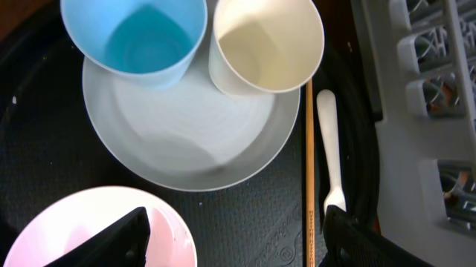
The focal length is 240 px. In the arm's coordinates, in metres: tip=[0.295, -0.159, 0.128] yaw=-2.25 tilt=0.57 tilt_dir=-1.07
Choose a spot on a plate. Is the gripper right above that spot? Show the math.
Plate: at (73, 219)
Where the gripper would land: (204, 181)
Gap right in the image: about -0.099 m
Gap up in the image: about -0.026 m
Image right, in the arm's axes = (cos(yaw), sin(yaw)) = (cos(-2.25), sin(-2.25)) = (-0.628, -0.778)
Image up, in the arm's axes = (-sin(yaw), cos(yaw)) = (0.778, -0.628)
Move = gap right * image right + gap up * image up = -0.099 * (-0.628, -0.778) + (-0.026) * (0.778, -0.628) = (0.042, 0.093) m
Target = tip + move = (0.295, -0.159) + (0.042, 0.093) = (0.337, -0.066) m
Distance to move = sqrt(0.042^2 + 0.093^2) = 0.102 m
Lined up (within 0.02 m)? 0.102 >= 0.02, so no
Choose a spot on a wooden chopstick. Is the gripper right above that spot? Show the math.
Wooden chopstick: at (309, 107)
Where the gripper would land: (204, 181)
Gap right in the image: about 0.107 m
Gap up in the image: about 0.072 m
Image right, in the arm's axes = (cos(yaw), sin(yaw)) = (cos(-2.25), sin(-2.25)) = (-0.628, -0.778)
Image up, in the arm's axes = (-sin(yaw), cos(yaw)) = (0.778, -0.628)
Move = gap right * image right + gap up * image up = 0.107 * (-0.628, -0.778) + 0.072 * (0.778, -0.628) = (-0.011, -0.128) m
Target = tip + move = (0.295, -0.159) + (-0.011, -0.128) = (0.284, -0.287) m
Distance to move = sqrt((-0.011)^2 + (-0.128)^2) = 0.128 m
Lined up (within 0.02 m)? 0.128 >= 0.02, so no
